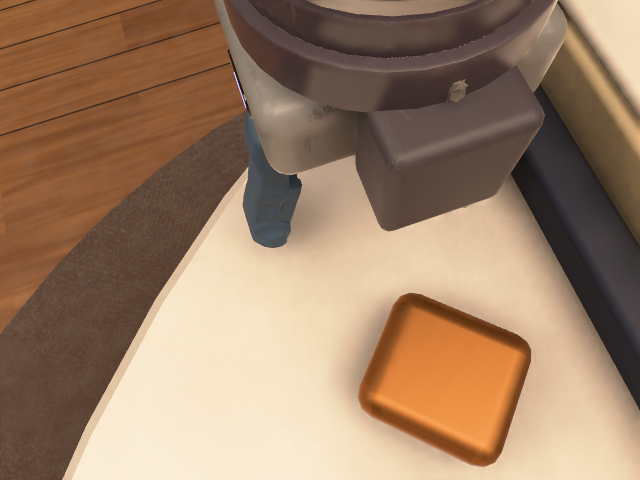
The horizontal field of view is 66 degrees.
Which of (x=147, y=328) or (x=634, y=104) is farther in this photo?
(x=147, y=328)

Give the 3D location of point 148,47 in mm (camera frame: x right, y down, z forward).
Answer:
(-426, -478, 1213)

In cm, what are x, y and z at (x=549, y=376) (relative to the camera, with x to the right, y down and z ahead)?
(8.9, 5.3, 19.0)

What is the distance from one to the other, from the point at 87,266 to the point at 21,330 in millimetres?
174

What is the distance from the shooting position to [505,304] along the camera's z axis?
200 millimetres

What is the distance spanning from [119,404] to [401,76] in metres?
0.178

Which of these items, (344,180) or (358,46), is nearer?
(358,46)

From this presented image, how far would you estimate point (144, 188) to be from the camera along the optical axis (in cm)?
106.9

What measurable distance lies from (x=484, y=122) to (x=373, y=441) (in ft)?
0.451

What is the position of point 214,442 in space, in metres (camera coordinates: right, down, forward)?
(-0.041, 0.079, 0.190)

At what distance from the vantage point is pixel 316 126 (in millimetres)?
106

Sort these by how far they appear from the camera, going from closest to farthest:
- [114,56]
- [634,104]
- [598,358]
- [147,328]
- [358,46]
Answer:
[358,46] → [634,104] → [598,358] → [147,328] → [114,56]

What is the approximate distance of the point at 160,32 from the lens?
4.024ft

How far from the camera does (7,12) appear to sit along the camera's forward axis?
1.281 m

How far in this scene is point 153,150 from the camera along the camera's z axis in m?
1.112

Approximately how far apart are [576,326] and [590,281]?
0.075ft

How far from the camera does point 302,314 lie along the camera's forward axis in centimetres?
20.4

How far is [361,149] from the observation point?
110 mm

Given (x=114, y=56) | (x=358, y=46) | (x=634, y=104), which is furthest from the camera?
(x=114, y=56)

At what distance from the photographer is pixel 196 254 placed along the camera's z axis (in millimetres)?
220

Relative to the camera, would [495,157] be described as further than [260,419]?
No

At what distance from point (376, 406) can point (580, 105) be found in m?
0.138

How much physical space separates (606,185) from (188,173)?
0.979m
